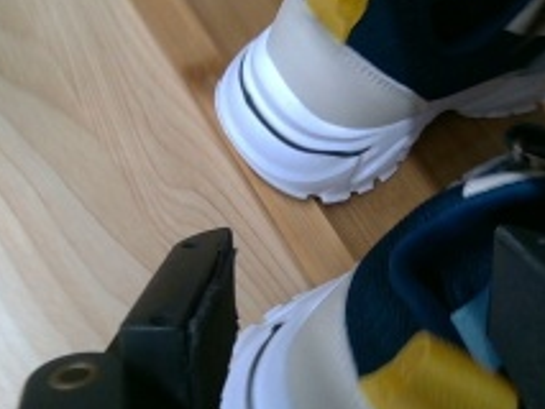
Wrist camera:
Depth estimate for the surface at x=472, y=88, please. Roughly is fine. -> approx. 0.21 m
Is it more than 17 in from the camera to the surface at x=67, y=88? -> no
